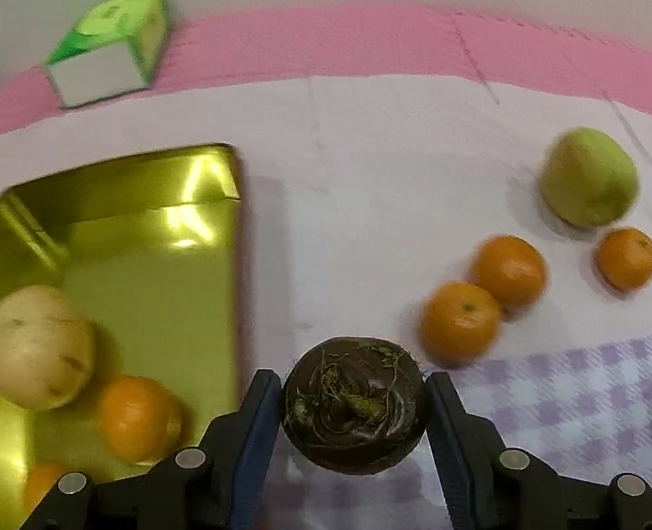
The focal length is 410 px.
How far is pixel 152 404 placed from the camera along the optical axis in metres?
0.157

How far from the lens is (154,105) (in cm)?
31.3

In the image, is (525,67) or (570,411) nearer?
(570,411)

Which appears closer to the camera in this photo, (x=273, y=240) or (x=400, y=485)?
(x=400, y=485)

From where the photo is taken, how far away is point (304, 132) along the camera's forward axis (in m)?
0.284

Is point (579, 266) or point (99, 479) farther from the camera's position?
point (579, 266)

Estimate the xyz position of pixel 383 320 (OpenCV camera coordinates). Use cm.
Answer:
(2.9, 2.9, 20.8)

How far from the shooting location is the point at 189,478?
68mm

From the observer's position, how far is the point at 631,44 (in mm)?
390

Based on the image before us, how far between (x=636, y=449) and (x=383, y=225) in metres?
0.201

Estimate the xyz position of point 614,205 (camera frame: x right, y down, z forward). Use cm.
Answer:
(17.5, -3.8, 20.2)

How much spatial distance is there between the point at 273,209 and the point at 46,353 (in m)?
0.156

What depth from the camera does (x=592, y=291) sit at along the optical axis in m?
0.212

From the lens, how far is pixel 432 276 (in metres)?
0.221

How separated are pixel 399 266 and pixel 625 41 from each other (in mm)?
513

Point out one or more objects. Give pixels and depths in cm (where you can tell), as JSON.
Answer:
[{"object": "tin", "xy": [216, 251], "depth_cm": 23.2}, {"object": "water chestnut", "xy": [356, 412]}]

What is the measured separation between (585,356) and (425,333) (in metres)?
0.099

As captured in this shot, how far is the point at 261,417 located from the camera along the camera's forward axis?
94 mm
